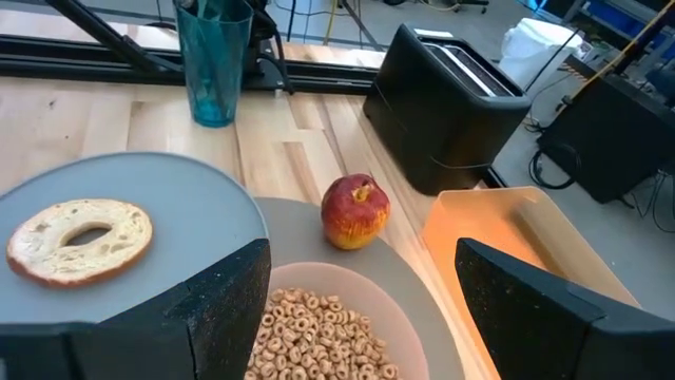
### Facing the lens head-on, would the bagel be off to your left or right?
Right.

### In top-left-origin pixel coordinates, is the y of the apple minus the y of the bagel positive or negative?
Negative.

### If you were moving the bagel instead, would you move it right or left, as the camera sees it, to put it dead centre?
Right.

